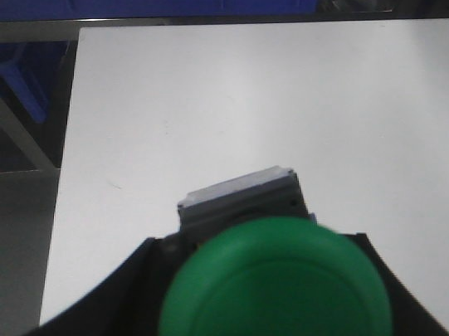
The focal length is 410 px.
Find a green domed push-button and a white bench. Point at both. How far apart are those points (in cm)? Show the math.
Green domed push-button: at (275, 306), depth ~ 7.7 cm
White bench: at (332, 103), depth ~ 44.3 cm
Difference in the image plane ~ 11.9 cm
Depth difference = 44.3 - 7.7 = 36.6 cm
Straight-line distance = sqrt(difference in the image plane**2 + depth difference**2) = sqrt(11.9**2 + 36.6**2) = 38.5 cm
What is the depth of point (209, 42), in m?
0.474
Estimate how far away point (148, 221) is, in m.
0.371
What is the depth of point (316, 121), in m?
0.430
